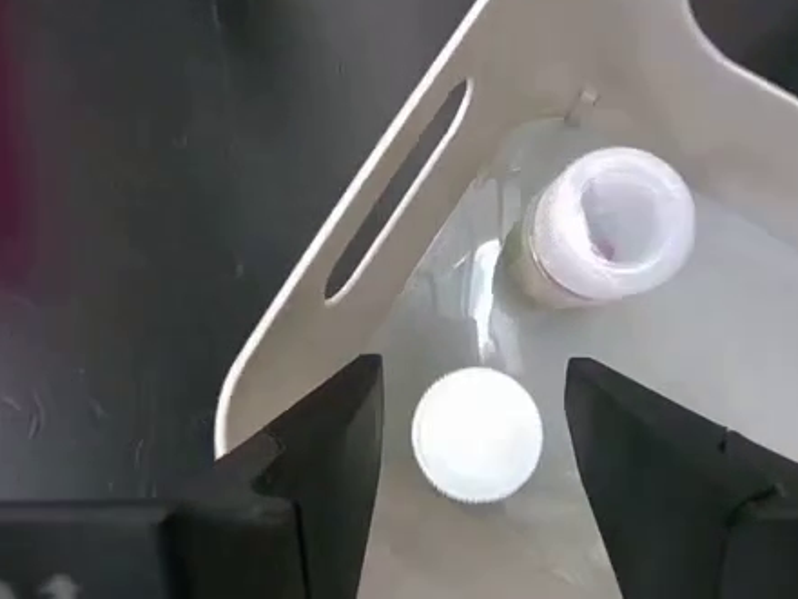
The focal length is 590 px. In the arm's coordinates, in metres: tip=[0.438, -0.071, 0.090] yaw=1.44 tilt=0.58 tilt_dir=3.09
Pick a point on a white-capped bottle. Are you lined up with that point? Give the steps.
White-capped bottle: at (477, 434)
Going straight down, the gripper lands at: (476, 383)
Gap right in the image ≈ 0.000 m
Gap up in the image ≈ -0.010 m
Image right, in the arm's axes = (cos(yaw), sin(yaw)) = (cos(1.44), sin(1.44)) = (0.130, 0.991)
Image up, in the arm's axes = (-sin(yaw), cos(yaw)) = (-0.991, 0.130)
Move = gap right · image right + gap up · image up = 0.000 · (0.130, 0.991) + (-0.010) · (-0.991, 0.130) = (0.010, -0.001) m
New position = tip + move = (0.438, -0.071) + (0.010, -0.001) = (0.448, -0.072) m
Length of the move = √(0.010² + (-0.001)²) = 0.010 m
Lined up (within 0.02 m)? 0.010 < 0.02, so yes
